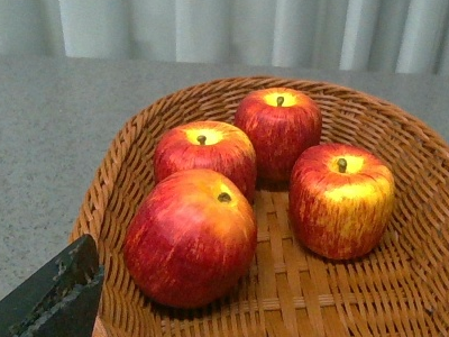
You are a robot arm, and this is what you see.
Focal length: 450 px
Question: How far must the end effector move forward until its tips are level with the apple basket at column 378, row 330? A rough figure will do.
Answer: About 9 centimetres.

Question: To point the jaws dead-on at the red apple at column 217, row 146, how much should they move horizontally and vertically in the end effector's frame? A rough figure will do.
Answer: Left: 2 centimetres / down: 8 centimetres.

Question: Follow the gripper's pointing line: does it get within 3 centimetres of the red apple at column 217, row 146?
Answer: Nope.

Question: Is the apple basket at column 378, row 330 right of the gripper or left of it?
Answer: Right.

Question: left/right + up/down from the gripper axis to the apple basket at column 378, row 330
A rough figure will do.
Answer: Right: 7 centimetres / down: 14 centimetres.

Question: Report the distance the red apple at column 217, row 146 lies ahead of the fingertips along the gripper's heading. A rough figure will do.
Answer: About 18 centimetres.

